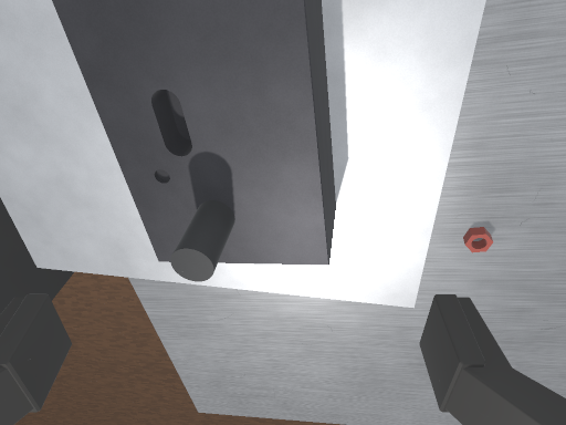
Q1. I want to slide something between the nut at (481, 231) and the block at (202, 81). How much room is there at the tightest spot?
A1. approx. 3.7 in

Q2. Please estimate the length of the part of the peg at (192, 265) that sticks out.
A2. approx. 1.7 in

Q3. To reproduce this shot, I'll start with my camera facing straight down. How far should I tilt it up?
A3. approx. 38°

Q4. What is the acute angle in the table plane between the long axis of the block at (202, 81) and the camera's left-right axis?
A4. approx. 82°

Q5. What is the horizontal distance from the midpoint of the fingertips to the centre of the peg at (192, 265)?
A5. approx. 3.3 in

